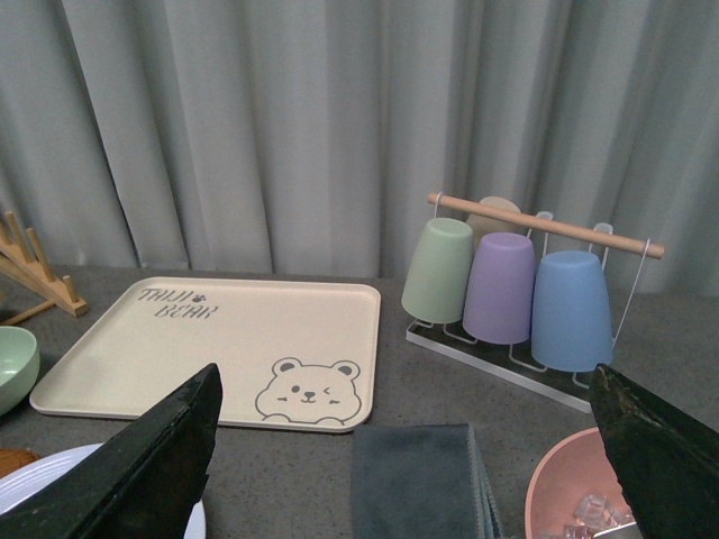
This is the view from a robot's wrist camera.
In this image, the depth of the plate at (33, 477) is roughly 14.9 in.
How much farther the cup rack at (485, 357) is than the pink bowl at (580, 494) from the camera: 7.4 in.
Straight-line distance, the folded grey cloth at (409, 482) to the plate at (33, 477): 12.7 in.
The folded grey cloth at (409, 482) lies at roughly 15.5 in from the camera.
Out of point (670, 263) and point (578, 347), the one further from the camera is point (670, 263).
